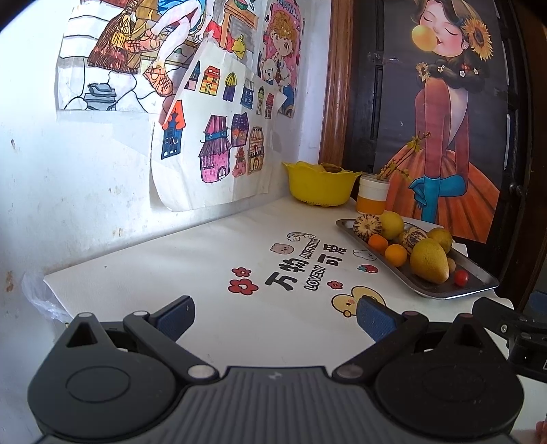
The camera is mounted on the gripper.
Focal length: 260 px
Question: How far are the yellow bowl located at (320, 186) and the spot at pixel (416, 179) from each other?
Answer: 20.4 inches

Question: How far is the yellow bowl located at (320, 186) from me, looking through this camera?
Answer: 23.2 inches

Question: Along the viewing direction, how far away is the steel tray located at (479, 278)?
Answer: 12.1 inches

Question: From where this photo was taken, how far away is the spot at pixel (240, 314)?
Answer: 8.3 inches

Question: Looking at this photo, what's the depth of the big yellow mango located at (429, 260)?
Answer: 11.4 inches

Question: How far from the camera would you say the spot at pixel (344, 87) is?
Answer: 25.7 inches

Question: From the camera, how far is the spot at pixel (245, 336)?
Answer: 7.3 inches

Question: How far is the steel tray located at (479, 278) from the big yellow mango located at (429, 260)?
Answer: 5.2 inches

